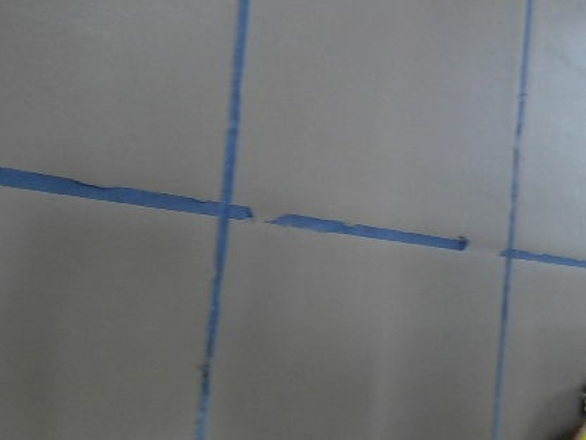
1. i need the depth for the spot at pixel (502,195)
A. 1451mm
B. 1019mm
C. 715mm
C
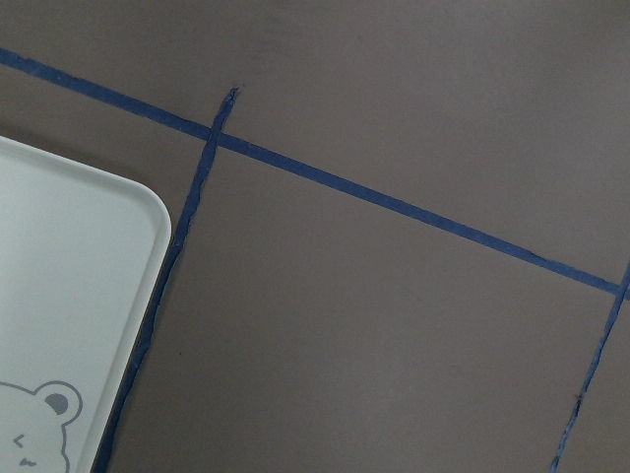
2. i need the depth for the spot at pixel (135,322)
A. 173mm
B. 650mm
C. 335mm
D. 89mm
C
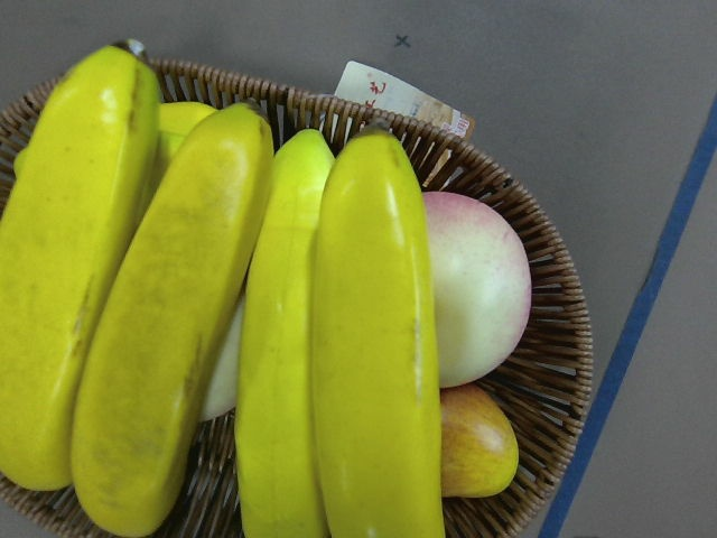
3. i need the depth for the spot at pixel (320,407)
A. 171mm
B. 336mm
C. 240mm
A
